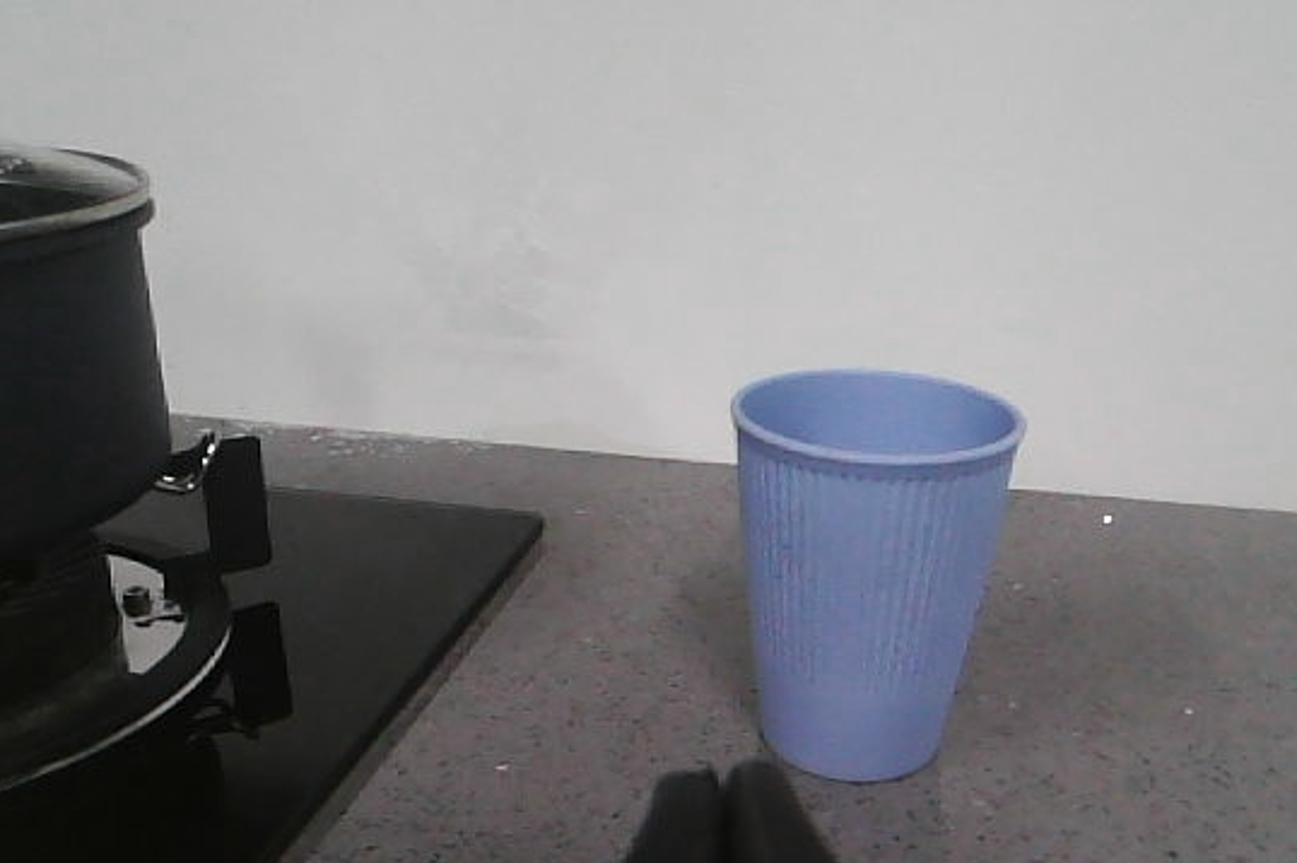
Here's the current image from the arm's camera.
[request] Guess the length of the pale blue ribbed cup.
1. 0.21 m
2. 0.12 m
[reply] 2.
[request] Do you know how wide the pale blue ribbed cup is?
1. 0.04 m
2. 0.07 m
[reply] 2.
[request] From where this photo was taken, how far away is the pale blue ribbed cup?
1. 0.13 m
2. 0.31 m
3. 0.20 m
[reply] 2.
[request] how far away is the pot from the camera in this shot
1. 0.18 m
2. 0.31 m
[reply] 2.
